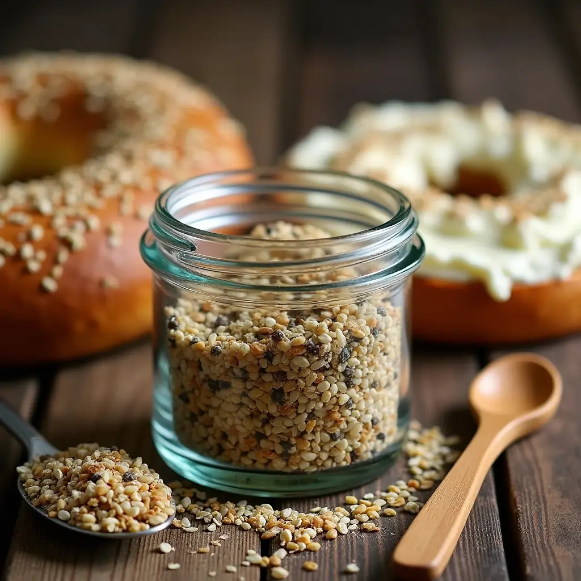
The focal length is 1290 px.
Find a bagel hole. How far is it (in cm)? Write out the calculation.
Location: (478, 183)
Edges: (455, 182), (505, 185)
Apparent size = √((505 − 455)² + (185 − 182)²) = 50 px
Physical size ≈ 1.8 cm
Depth = focal length × physical size / apparent size = 1290 × 1.8 / 50 = 46.4 cm
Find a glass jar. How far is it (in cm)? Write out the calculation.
Location: (281, 329)
Edges: (278, 496), (285, 171)
Apparent size = √((285 − 278)² + (496 − 171)²) = 325 px
Physical size ≈ 7.7 cm
Depth = focal length × physical size / apparent size = 1290 × 7.7 / 325 = 30.6 cm
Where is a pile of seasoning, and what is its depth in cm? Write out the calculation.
Location: (286, 373)
Edges: (171, 371), (399, 375)
Apparent size = √((399 − 171)² + (375 − 371)²) = 228 px
Physical size ≈ 5.3 cm
Depth = focal length × physical size / apparent size = 1290 × 5.3 / 228 = 30.0 cm
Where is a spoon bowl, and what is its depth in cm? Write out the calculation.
Location: (93, 533)
Edges: (21, 495), (166, 528)
Apparent size = √((166 − 21)² + (528 − 495)²) = 149 px
Physical size ≈ 3.3 cm
Depth = focal length × physical size / apparent size = 1290 × 3.3 / 149 = 28.6 cm
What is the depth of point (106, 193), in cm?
38.7
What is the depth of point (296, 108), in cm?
57.8
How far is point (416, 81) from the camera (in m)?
0.609
